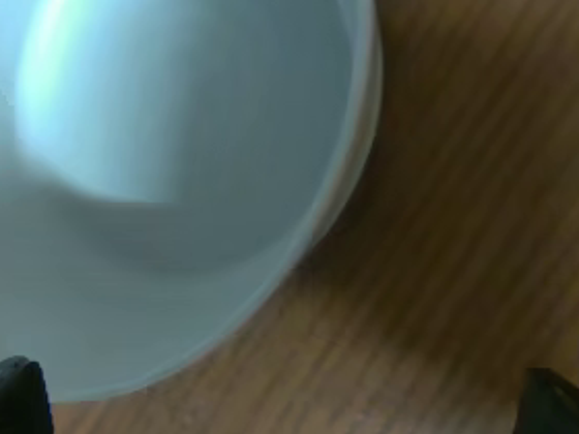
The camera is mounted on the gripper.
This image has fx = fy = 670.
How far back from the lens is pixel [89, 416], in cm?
16.8
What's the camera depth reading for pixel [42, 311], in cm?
13.7
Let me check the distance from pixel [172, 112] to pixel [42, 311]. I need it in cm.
5.3
